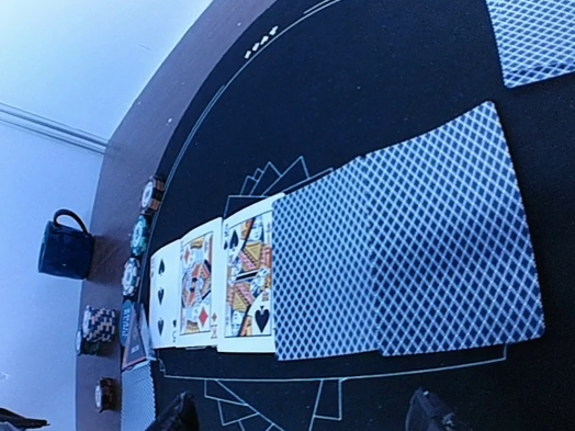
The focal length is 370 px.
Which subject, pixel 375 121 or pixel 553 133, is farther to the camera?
pixel 375 121

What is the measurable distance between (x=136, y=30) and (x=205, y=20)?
15.4 cm

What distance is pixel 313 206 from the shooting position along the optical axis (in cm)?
18.3

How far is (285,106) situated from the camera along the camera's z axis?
0.224 meters

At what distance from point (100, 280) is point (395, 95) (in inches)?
18.93

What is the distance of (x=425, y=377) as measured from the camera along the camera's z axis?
0.116 metres

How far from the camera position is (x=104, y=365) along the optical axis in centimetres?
39.8

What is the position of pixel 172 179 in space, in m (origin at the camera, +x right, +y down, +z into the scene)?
(-0.108, -0.034, 0.341)

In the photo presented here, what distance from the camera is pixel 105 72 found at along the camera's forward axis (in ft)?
1.892

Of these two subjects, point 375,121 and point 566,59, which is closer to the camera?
point 566,59

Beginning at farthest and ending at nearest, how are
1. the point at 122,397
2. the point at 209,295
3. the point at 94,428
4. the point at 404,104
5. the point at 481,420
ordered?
the point at 94,428 → the point at 122,397 → the point at 209,295 → the point at 404,104 → the point at 481,420

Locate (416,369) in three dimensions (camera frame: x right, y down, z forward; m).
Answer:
(0.046, 0.055, 0.120)

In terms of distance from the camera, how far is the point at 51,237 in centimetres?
51.4

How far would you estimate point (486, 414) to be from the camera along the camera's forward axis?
0.314 ft

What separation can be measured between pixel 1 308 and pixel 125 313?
0.403 meters

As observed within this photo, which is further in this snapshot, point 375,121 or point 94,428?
point 94,428

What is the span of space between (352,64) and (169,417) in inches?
7.17

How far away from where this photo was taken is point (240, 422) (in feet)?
0.599

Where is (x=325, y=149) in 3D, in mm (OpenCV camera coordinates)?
(19, -34, 187)

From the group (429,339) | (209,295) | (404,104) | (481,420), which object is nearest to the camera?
(481,420)

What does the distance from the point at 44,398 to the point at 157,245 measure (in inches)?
19.17

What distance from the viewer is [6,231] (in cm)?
57.3

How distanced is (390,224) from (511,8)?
0.108 metres
